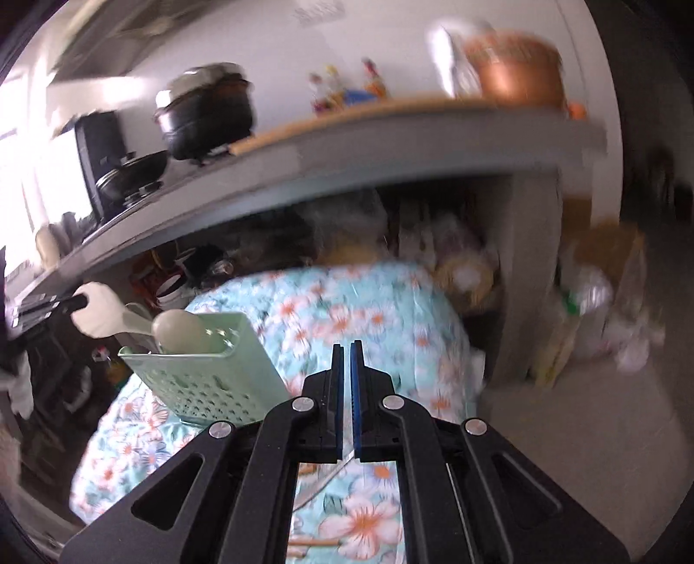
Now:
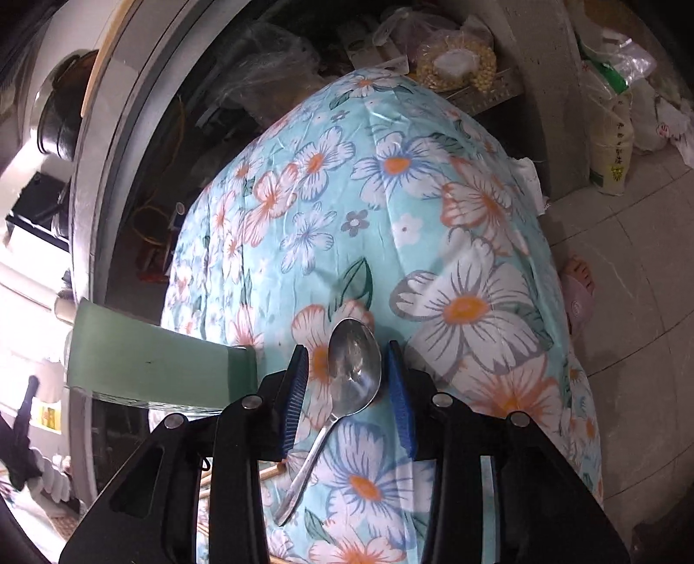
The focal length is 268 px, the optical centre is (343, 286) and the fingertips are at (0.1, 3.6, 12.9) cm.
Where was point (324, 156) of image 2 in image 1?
[384, 318]
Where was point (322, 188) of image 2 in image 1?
[381, 338]
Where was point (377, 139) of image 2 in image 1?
[416, 323]
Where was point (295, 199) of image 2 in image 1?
[362, 333]
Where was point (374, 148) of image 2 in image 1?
[414, 328]
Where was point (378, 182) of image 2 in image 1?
[412, 346]
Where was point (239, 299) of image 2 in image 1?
[298, 368]
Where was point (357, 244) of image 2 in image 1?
[397, 370]
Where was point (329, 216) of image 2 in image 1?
[383, 352]
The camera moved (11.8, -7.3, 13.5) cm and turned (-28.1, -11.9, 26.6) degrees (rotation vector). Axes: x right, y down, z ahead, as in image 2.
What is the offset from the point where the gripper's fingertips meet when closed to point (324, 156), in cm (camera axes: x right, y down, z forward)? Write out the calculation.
Same point in image 1: (384, 318)
Lens distortion: small
Corrected for the turn = (384, 318) rotated by (28.1, 11.9, -26.6) degrees = (427, 143)
Disparity in x = 427 − 324 = 103 px
Pixels from centre = 427 − 343 = 84 px
Depth = (focal length × move right − pixels from centre × move ahead) ÷ disparity = (268 × 11.8 − 84 × 13.5) ÷ 103 = (3162.4 − 1134) ÷ 103 = 2028.4 ÷ 103 = 19.7 cm
Right of the camera ≈ -1.6 cm
Down from the camera ≈ -10.5 cm
Offset = (right, down, depth) − fingertips = (-1.6, -10.5, 19.7) − (0.1, 3.6, 12.9) = (-1.7, -14.1, 6.8) cm
Would closing now pinch that exact spot? no
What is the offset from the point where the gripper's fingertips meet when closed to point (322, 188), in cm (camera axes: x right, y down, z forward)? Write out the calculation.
Same point in image 1: (381, 338)
Lens distortion: small
Corrected for the turn = (381, 338) rotated by (28.1, 11.9, -26.6) degrees = (432, 167)
Disparity in x = 432 − 322 = 110 px
Pixels from centre = 432 − 343 = 89 px
Depth = (focal length × move right − pixels from centre × move ahead) ÷ disparity = (268 × 11.8 − 89 × 13.5) ÷ 110 = (3162.4 − 1201.5) ÷ 110 = 1960.9 ÷ 110 = 17.8 cm
Right of the camera ≈ -1.5 cm
Down from the camera ≈ -6.9 cm
Offset = (right, down, depth) − fingertips = (-1.5, -6.9, 17.8) − (0.1, 3.6, 12.9) = (-1.6, -10.5, 4.9) cm
Would closing now pinch that exact spot? no
